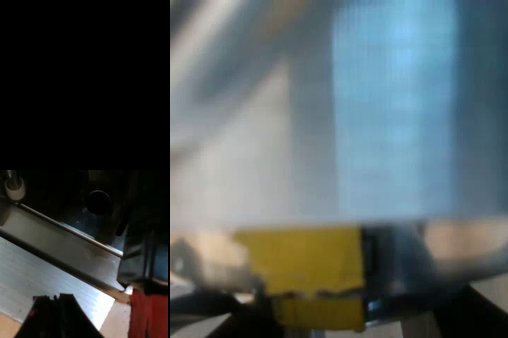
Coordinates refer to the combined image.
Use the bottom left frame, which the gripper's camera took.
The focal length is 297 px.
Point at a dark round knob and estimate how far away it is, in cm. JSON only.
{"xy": [98, 201], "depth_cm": 22.6}
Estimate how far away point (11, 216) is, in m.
0.225
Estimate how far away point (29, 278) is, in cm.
22.1
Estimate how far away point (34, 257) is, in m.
0.224
